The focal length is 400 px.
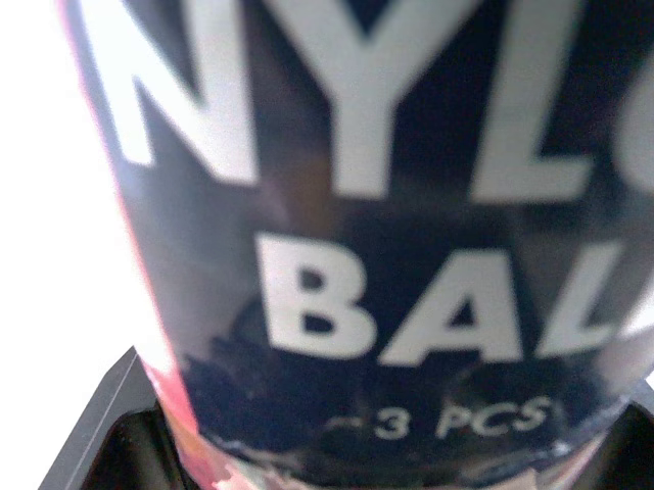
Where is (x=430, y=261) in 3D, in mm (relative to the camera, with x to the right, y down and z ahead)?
(11, 2, 42)

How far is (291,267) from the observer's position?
0.146ft

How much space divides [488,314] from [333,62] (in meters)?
0.032

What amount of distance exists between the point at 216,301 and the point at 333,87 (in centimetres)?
2.8

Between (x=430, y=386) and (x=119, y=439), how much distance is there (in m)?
0.048

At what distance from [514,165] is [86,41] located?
0.142 feet

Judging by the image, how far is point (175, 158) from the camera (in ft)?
0.135

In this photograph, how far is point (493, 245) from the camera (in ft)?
0.134

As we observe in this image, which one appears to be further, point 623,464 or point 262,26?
point 623,464

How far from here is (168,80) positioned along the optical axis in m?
0.038

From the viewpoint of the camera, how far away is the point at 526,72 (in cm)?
3.5

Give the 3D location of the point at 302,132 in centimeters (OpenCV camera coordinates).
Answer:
(-0.2, -1.1, 3.8)

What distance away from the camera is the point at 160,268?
49 mm

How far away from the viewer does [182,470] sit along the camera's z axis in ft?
0.233

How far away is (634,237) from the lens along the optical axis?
0.042 meters

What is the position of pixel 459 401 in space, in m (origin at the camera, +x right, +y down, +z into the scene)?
(0.017, 0.020, 0.052)

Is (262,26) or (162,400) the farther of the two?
(162,400)

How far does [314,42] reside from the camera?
34 mm

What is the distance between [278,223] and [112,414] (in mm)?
45

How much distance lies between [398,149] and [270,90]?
0.013 metres
